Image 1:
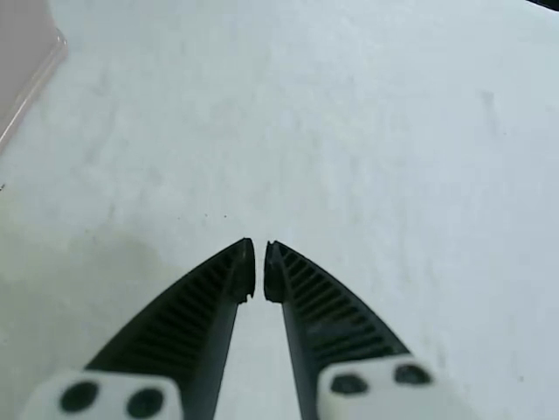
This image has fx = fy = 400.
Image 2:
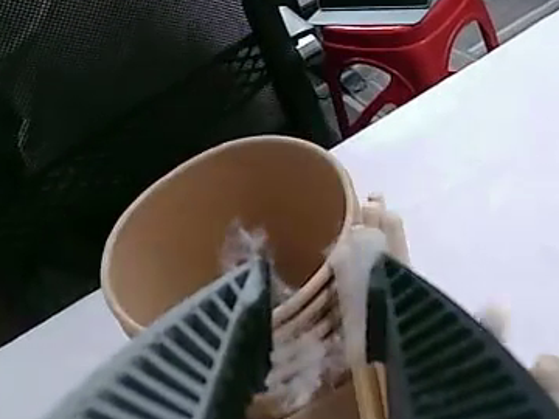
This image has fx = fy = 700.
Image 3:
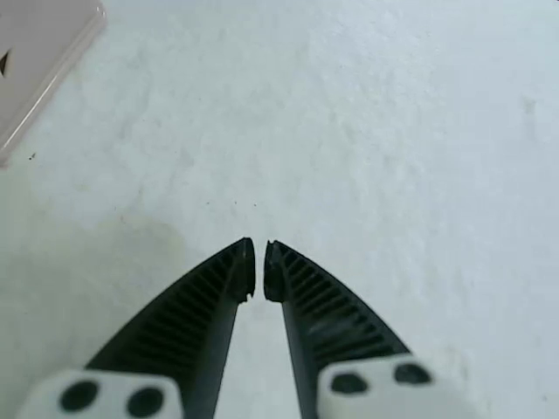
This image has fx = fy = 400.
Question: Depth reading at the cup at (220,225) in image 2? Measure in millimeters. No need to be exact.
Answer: 233 mm

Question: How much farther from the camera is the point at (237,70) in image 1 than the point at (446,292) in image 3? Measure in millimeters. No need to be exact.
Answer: 56 mm

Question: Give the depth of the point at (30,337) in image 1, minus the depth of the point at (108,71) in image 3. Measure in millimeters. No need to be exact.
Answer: -57 mm

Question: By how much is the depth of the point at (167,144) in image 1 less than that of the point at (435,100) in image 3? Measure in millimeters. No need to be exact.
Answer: 57 mm

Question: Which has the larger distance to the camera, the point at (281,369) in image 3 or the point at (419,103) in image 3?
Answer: The point at (419,103) in image 3

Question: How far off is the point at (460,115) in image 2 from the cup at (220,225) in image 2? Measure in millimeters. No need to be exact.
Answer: 238 mm

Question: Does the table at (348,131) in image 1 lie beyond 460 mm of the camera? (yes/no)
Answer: No

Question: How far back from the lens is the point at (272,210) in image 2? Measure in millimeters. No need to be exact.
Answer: 225 mm

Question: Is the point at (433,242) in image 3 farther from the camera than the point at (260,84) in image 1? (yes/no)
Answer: No

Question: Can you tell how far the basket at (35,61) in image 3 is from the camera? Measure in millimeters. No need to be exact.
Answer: 197 mm

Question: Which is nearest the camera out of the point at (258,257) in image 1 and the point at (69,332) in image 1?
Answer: The point at (69,332) in image 1

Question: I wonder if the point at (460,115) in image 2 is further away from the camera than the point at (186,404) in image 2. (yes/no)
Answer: Yes

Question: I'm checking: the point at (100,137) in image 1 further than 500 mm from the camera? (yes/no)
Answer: No

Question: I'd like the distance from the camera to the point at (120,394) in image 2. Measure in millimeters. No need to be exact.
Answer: 101 mm

